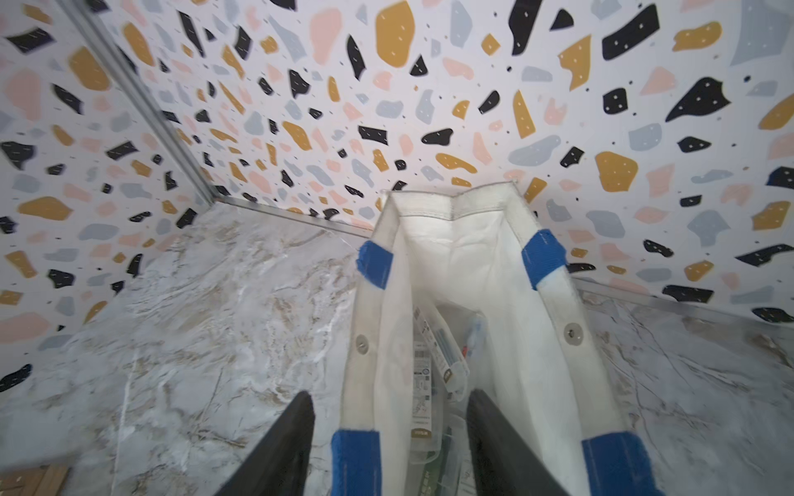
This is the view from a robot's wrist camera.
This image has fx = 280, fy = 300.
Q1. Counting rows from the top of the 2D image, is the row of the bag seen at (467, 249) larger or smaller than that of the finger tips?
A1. The row number is smaller for the bag seen at (467, 249).

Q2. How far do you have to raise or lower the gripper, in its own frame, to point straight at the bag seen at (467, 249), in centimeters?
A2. The gripper should go 6 cm down.

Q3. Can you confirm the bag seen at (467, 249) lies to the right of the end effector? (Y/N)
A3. Y

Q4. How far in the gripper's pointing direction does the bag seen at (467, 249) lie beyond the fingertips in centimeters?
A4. The bag seen at (467, 249): 24 cm.

